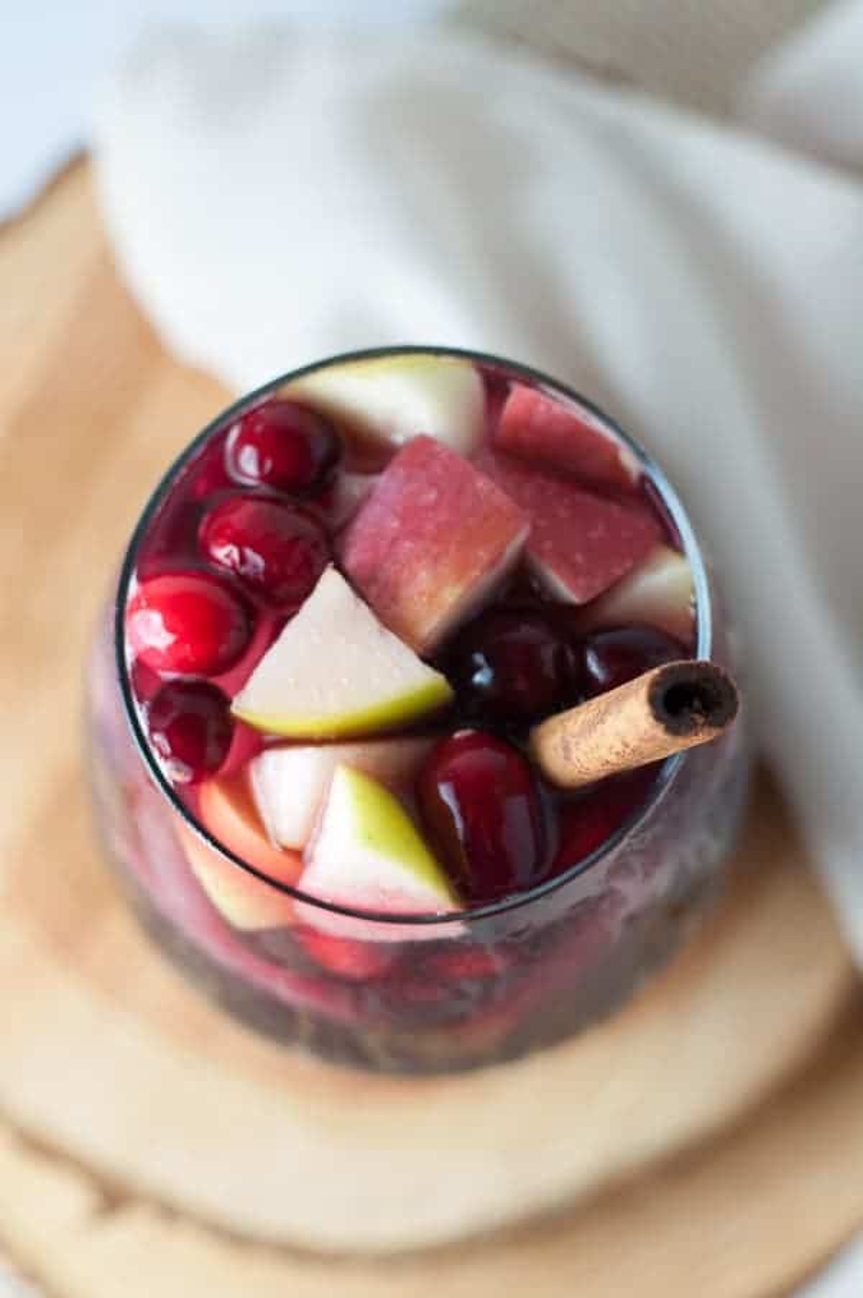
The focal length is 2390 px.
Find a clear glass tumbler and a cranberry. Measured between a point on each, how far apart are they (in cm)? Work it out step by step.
Clear glass tumbler: pixel (417, 958), depth ≈ 30.3 cm
Cranberry: pixel (483, 814), depth ≈ 28.8 cm
Offset in the image plane ≈ 2.1 cm
Depth offset = 30.3 − 28.8 = 1.5 cm
Total distance = √(offset in the image plane² + depth offset²) = √(2.1² + 1.5²) = 2.6 cm
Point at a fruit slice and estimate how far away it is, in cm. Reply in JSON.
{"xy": [337, 674], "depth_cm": 29.5}
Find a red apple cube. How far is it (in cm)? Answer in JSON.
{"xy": [430, 544], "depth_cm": 30.1}
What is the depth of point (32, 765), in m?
0.373
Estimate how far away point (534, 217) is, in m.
0.387
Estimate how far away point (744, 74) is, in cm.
42.5
